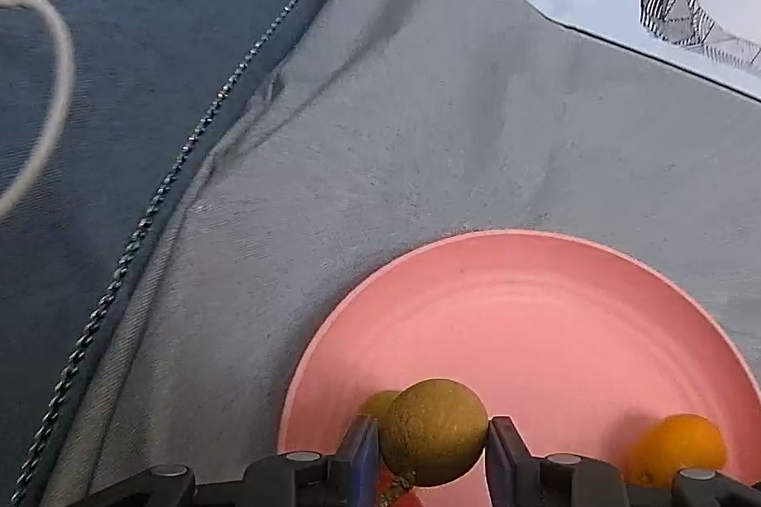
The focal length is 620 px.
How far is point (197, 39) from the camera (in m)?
0.228
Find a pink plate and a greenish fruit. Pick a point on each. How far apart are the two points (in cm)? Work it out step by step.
Pink plate: pixel (577, 343), depth: about 25.4 cm
Greenish fruit: pixel (435, 424), depth: about 13.3 cm
Offset in the image plane: about 6.0 cm
Depth offset = 25.4 - 13.3 = 12.1 cm
Distance = sqrt(offset in the image plane^2 + depth offset^2) = sqrt(6.0^2 + 12.1^2) = 13.5 cm
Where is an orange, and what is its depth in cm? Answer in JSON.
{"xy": [683, 439], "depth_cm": 21.1}
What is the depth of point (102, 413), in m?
0.193
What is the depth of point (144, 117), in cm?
20.4
